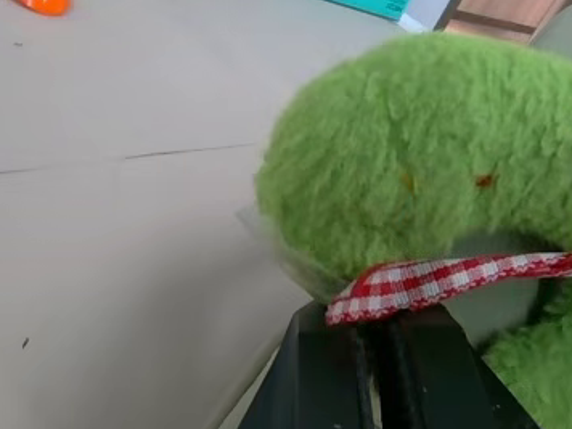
Q1. Check whether the distance from the camera to the green plush keychain located at x=498, y=214 exceeds 3.9 cm. Write 1 for yes and 0 for no.
A1. 1

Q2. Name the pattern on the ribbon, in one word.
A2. checkered

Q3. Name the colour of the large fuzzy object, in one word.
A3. green

Q4. Identify the one closer to the camera: the spot at x=503, y=330 or the spot at x=511, y=420. Reply in plain English.
A4. Between the spot at x=503, y=330 and the spot at x=511, y=420, the one closer to the camera is the spot at x=511, y=420.

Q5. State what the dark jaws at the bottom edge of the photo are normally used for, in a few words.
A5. gripping and picking up objects

